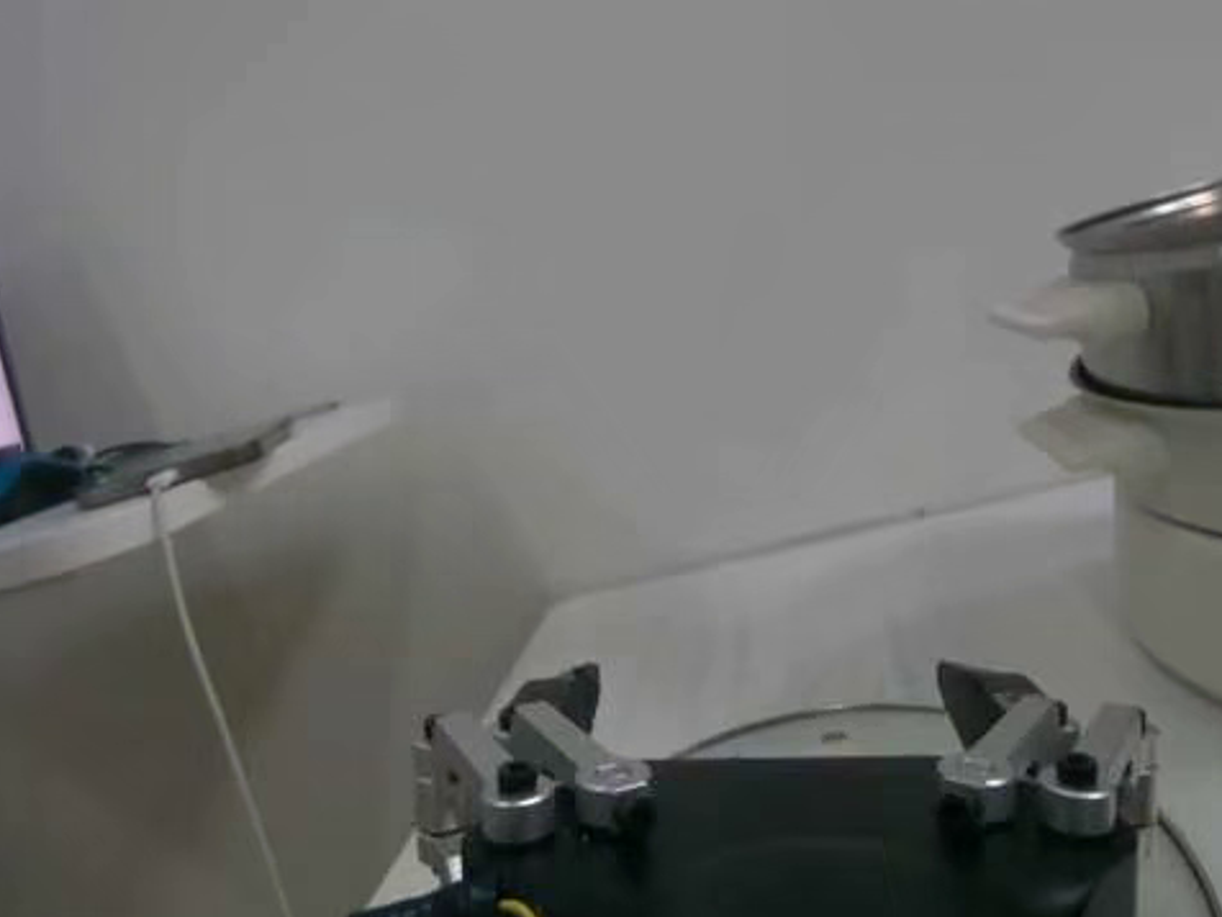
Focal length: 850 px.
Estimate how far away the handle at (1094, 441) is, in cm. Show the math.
Actual size ≈ 2.9 cm
Edge pixels: (1083, 470), (1107, 410)
Size in pixels = √((1107 − 1083)² + (470 − 410)²) = 65 px
Depth = focal length × actual size ÷ size in pixels = 850 × 2.9 ÷ 65 = 37.9 cm
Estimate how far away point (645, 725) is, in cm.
50.2
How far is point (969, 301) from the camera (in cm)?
67.9
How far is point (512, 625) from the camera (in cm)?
78.4
